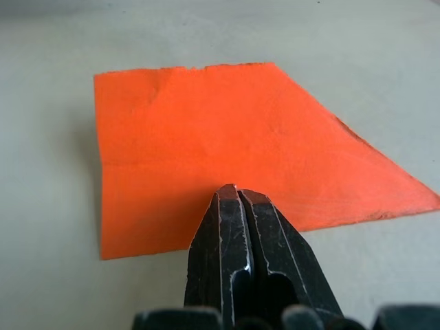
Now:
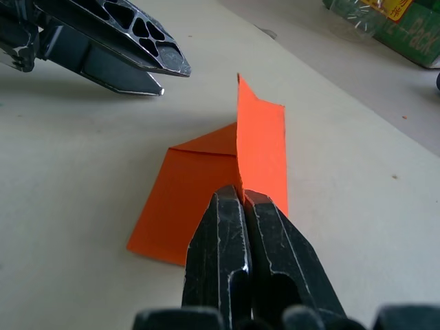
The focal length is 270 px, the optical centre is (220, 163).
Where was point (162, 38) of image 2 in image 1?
out of view
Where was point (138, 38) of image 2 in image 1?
out of view
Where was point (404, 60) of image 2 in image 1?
out of view
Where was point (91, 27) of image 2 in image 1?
out of view
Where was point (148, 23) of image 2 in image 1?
out of view
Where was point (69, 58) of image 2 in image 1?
out of view
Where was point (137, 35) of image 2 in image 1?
out of view
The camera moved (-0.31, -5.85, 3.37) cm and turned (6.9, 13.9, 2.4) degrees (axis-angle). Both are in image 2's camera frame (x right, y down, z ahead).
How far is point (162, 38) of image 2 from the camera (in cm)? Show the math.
Match in image 1: out of view, so can't triangulate
Depth ≈ 14.9 cm
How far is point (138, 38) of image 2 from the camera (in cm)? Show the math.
Match in image 1: out of view, so can't triangulate
Depth ≈ 13.4 cm
